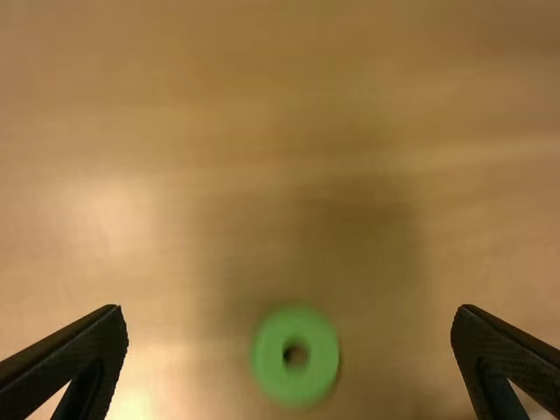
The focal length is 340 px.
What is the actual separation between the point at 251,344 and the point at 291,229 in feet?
0.24

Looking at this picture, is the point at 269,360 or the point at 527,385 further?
the point at 269,360

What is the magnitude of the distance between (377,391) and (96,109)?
0.827 ft

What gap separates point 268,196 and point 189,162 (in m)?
0.06

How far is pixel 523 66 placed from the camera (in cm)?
28.3

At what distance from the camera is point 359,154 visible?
242mm

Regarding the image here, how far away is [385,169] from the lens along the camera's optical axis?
24.2 cm

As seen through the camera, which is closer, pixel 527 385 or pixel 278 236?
pixel 527 385

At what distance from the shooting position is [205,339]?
0.20m

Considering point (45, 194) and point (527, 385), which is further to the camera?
point (45, 194)

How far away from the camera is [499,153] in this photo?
260 millimetres

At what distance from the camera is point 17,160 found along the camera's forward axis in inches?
8.18

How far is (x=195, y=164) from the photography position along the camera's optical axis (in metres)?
0.22

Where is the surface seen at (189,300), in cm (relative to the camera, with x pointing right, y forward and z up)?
(-5.6, 20.4, -5.5)

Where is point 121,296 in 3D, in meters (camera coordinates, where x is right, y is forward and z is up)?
(-0.095, 0.199, -0.051)

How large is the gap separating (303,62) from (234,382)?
22.1 cm

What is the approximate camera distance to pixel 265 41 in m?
0.25
